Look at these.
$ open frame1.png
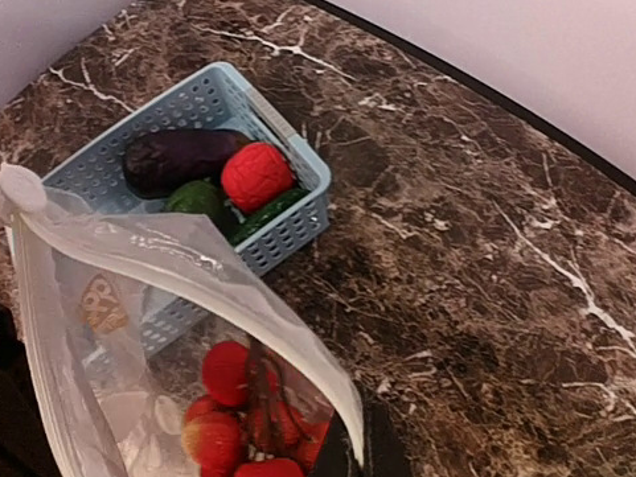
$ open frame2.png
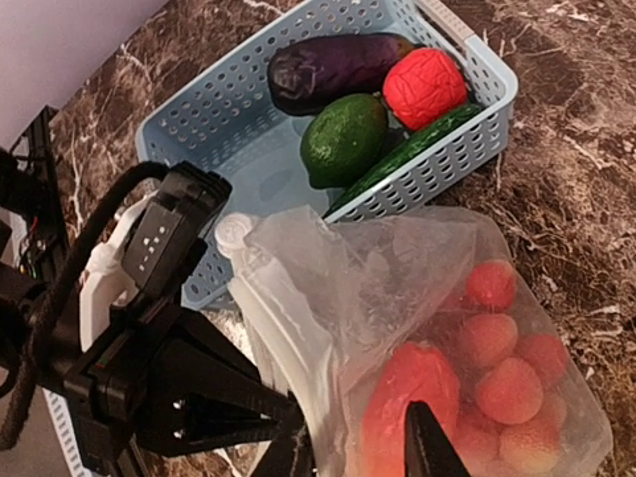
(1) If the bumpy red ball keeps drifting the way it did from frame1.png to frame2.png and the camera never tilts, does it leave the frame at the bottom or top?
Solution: top
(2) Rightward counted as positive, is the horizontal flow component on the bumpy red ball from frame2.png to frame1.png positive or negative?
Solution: negative
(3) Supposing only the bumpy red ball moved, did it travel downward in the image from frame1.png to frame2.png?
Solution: no
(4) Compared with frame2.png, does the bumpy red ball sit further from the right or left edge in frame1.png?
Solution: right
